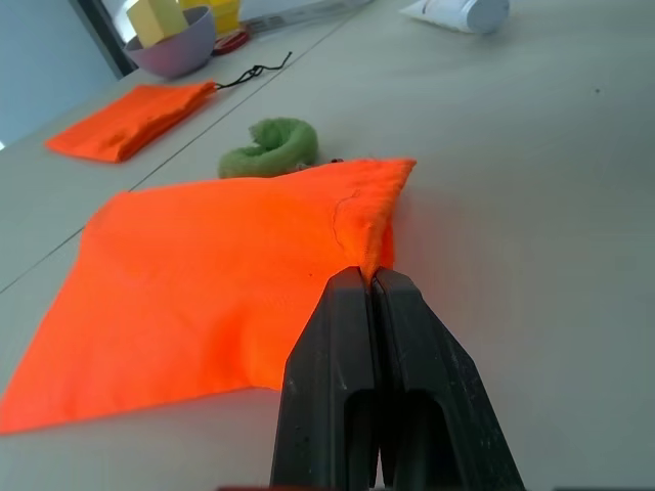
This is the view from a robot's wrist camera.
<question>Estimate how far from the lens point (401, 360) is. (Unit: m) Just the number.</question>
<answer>0.063</answer>
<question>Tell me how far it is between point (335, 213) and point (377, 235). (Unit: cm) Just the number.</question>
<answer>3.2</answer>
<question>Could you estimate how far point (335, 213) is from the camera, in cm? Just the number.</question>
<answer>13.4</answer>
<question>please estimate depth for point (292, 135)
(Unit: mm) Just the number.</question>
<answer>259</answer>
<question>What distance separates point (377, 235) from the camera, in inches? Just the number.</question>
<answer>4.1</answer>
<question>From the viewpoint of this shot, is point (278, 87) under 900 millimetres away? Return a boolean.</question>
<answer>true</answer>
